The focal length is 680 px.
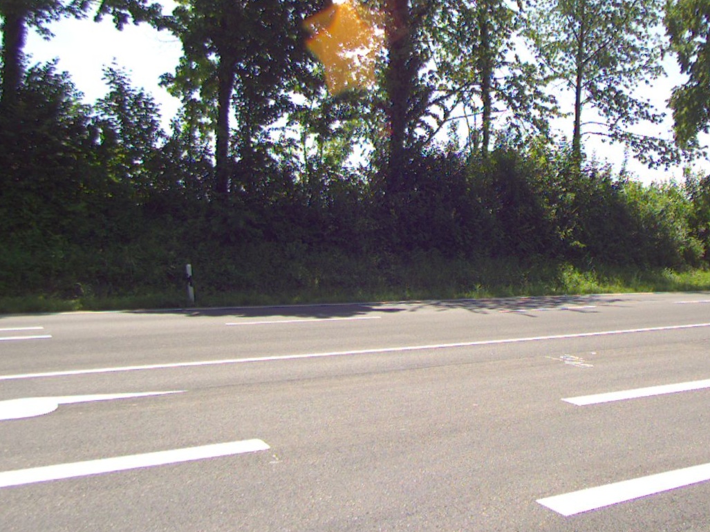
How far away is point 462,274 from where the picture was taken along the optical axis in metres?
23.2

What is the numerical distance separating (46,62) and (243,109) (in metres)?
5.96

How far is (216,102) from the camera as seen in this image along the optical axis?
21.8m

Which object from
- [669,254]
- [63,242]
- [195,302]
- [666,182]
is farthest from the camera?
[666,182]

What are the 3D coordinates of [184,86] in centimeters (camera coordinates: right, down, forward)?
(-546, -557, 2207)

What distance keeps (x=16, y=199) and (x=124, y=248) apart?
282 cm

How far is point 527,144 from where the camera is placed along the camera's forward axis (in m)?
29.3

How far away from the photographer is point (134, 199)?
21.1m

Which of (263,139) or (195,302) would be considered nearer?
(195,302)

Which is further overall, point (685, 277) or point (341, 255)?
point (685, 277)

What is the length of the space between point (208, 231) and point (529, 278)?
1165 cm

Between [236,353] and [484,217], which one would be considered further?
[484,217]

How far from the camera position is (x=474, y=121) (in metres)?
26.4

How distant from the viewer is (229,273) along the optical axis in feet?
62.4

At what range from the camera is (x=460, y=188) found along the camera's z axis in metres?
25.2

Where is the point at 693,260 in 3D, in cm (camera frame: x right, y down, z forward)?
(1768, -26, 3459)

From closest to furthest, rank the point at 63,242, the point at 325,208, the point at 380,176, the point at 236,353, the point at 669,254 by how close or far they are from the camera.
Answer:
the point at 236,353, the point at 63,242, the point at 325,208, the point at 380,176, the point at 669,254

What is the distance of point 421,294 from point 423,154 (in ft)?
26.4

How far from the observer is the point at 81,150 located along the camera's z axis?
19537 mm

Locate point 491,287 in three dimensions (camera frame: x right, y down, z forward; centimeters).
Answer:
(422, 64, 2073)

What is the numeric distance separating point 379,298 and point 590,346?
8.10 meters

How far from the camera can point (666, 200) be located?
31716 mm

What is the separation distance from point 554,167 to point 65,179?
2093 centimetres
